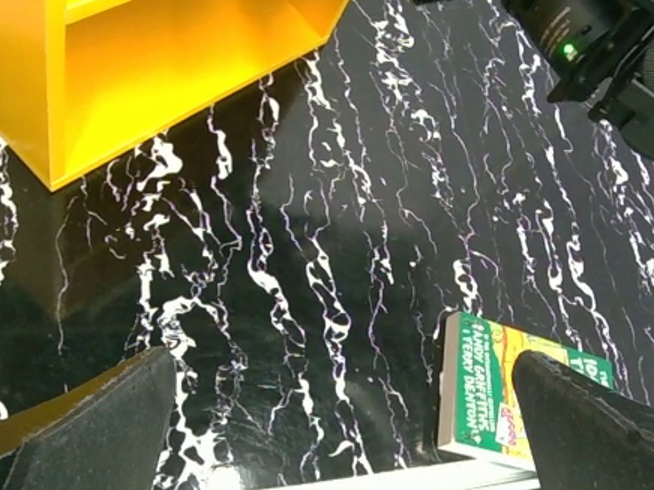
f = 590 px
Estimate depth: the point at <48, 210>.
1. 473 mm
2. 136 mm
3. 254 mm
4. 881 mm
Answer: 1
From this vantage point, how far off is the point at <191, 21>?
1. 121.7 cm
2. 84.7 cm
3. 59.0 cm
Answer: 3
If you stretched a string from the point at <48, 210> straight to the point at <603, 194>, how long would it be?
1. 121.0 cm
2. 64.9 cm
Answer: 2
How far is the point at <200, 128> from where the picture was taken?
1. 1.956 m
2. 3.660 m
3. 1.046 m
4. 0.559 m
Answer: 4
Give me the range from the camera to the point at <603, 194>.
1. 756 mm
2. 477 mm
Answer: 1
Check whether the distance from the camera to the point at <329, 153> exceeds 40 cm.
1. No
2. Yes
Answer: 2
